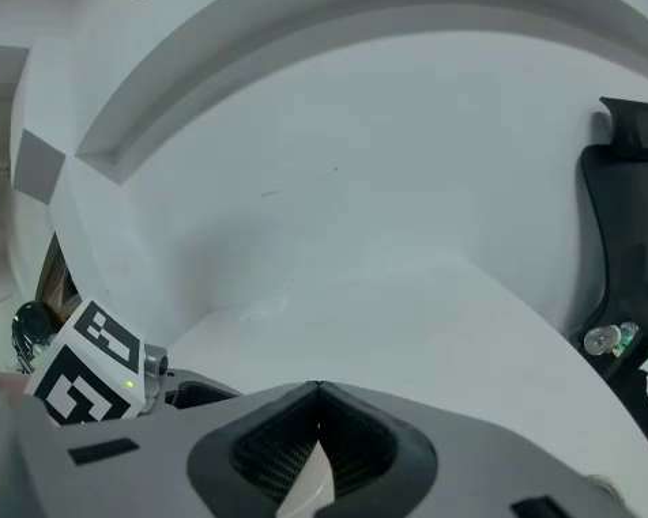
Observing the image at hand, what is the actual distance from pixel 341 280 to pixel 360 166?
10.93 inches

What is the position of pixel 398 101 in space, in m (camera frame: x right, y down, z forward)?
(0.156, -0.341, 0.373)

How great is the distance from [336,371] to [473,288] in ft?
0.971

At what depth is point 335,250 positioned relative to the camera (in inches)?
19.72

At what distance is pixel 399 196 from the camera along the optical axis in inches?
17.16

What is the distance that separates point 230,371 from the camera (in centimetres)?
32.0

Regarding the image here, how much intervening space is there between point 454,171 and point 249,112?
19.25 inches

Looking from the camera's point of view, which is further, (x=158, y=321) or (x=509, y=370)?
(x=158, y=321)

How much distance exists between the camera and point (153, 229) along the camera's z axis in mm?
588

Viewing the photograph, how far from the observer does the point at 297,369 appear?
0.952 feet

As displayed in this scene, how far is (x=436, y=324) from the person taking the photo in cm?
29.1

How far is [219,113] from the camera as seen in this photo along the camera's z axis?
1.445 feet

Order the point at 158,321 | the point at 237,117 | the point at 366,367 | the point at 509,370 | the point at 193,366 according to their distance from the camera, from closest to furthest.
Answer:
the point at 509,370
the point at 366,367
the point at 193,366
the point at 237,117
the point at 158,321

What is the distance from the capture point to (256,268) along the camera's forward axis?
0.558 meters

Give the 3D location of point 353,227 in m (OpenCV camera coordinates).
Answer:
(0.068, -0.074, 0.476)

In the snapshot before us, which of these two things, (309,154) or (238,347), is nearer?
(238,347)

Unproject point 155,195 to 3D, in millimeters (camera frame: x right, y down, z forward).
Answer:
(-535, -215, 546)

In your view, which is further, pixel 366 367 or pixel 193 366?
pixel 193 366

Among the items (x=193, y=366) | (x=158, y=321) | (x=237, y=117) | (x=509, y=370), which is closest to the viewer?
(x=509, y=370)

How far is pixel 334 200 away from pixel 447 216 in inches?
10.31

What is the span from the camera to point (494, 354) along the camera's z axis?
19.7cm

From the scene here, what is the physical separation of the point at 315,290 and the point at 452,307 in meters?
0.336

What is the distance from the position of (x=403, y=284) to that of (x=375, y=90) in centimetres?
43.2
